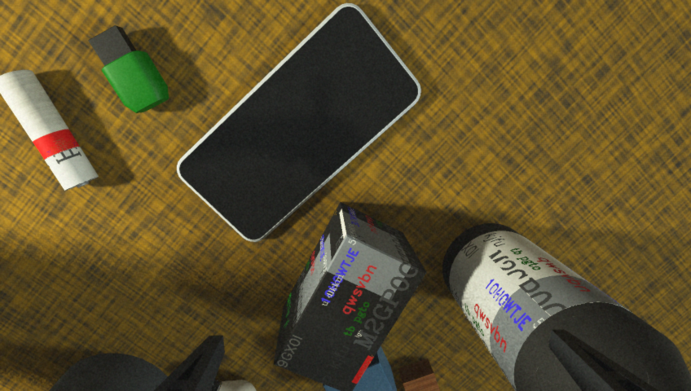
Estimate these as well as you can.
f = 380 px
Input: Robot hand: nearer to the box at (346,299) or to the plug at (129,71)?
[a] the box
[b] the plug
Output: [a] the box
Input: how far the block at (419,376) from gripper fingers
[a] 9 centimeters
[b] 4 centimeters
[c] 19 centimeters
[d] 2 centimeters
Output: [c] 19 centimeters
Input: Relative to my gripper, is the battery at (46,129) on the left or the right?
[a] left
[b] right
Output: [a] left
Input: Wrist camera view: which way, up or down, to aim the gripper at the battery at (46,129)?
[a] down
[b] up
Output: [b] up
